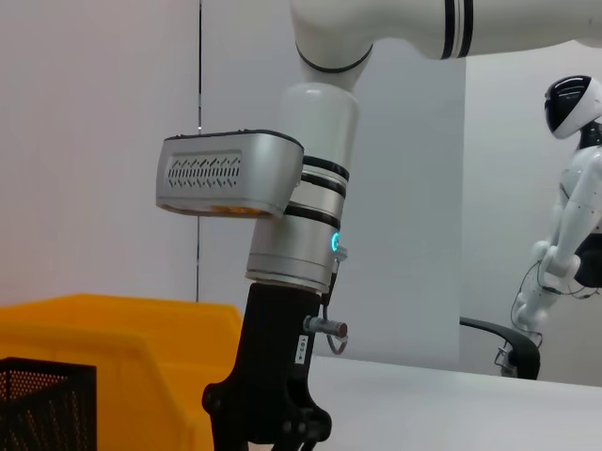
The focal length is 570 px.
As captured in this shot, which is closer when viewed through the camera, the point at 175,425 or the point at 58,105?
the point at 175,425

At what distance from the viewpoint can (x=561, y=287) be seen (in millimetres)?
1880

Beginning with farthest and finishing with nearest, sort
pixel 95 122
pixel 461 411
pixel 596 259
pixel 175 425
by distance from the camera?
pixel 596 259 → pixel 95 122 → pixel 461 411 → pixel 175 425

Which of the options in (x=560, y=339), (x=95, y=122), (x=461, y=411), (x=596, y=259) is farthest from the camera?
(x=560, y=339)

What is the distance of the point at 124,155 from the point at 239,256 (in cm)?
24.5

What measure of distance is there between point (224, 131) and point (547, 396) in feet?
1.898

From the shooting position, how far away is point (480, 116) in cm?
239.8

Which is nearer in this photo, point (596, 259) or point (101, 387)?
point (101, 387)

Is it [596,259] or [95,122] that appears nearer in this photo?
[95,122]

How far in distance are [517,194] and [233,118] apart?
1783 mm

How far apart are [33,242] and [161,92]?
0.998 ft

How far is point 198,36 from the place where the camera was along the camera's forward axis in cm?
90.4

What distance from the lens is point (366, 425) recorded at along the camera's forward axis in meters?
0.567

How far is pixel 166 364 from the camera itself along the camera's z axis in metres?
0.548

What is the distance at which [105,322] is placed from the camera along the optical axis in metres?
0.570

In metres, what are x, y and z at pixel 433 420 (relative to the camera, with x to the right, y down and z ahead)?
(0.140, 0.196, 0.584)

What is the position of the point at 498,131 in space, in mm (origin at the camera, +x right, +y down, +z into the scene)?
(839, -400, 2381)

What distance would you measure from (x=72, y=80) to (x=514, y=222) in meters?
2.071

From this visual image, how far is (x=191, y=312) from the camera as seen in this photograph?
54.0 centimetres

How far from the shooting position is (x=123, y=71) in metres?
0.736

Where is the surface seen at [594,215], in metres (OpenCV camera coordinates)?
(0.960, -0.039, 1.856)

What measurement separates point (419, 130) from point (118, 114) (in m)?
0.409

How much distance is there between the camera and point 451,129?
2.627 ft
